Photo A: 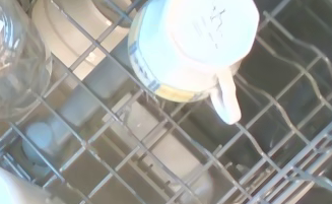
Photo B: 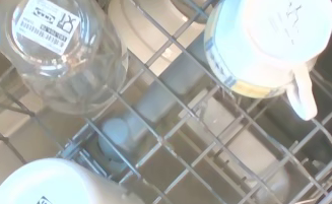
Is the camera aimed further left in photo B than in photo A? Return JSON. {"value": "yes"}
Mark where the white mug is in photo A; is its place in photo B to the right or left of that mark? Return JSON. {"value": "right"}
